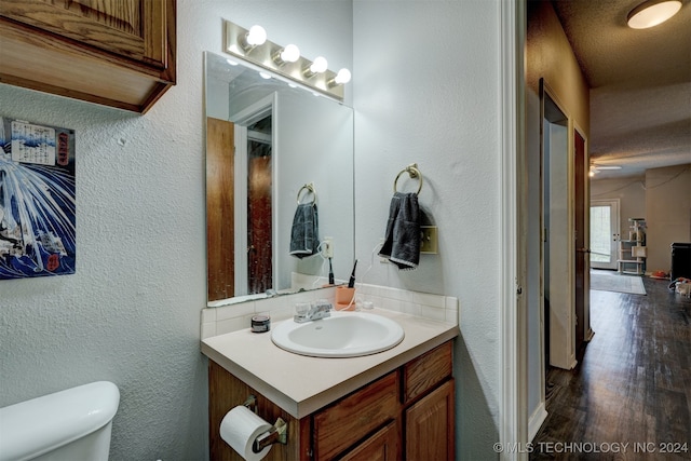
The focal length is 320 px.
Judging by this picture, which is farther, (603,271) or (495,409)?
(603,271)

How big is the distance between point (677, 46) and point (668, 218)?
6100 mm

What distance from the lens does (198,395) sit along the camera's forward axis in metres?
1.14

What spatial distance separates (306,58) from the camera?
59.6 inches

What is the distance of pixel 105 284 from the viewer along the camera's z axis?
954 mm

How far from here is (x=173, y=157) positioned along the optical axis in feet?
3.59

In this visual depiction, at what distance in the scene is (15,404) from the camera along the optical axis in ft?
2.65

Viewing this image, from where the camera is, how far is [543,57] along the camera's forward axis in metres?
1.82

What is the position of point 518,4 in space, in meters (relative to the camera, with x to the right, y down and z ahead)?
(0.67, -0.87, 1.23)

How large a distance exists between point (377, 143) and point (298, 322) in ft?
3.11

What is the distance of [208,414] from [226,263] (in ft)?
1.79

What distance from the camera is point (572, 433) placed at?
1726 mm

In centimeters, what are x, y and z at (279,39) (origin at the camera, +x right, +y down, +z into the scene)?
(-30, -85, 141)

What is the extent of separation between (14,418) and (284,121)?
4.25ft

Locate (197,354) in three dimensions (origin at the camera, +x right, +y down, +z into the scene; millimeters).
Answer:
(-532, 445, 1138)

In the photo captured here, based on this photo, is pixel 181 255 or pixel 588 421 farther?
pixel 588 421

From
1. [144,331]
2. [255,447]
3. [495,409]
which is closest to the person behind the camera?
[255,447]

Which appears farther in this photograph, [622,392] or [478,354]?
[622,392]

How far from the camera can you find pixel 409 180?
1.48 metres

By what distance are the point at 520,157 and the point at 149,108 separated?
4.27 ft

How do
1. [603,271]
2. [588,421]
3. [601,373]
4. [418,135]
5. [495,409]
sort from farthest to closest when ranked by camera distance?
[603,271] > [601,373] > [588,421] > [418,135] > [495,409]

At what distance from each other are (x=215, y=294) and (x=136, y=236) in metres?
0.34

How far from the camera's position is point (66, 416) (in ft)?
2.50
